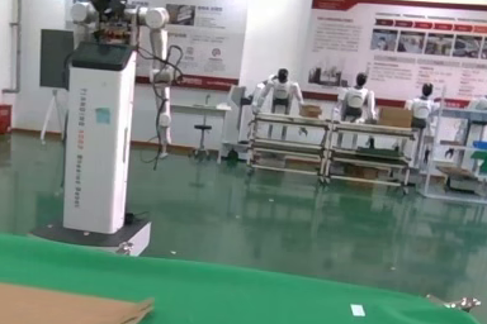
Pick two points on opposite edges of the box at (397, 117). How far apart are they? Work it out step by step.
Physical span ~ 37.7 cm
Edges: (379, 115), (411, 119)
Span in pixels = sqrt((411 - 379)**2 + (119 - 115)**2) = 32 px
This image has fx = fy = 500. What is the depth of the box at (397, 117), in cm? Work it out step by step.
Depth = focal length * physical span / span in pixels = 500 * 37.7 / 32 = 589.1 cm
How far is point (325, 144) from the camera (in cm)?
599.1
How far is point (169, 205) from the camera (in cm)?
443.9
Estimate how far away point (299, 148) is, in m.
6.19
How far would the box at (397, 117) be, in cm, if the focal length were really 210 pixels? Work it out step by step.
Depth = focal length * physical span / span in pixels = 210 * 37.7 / 32 = 247.4 cm
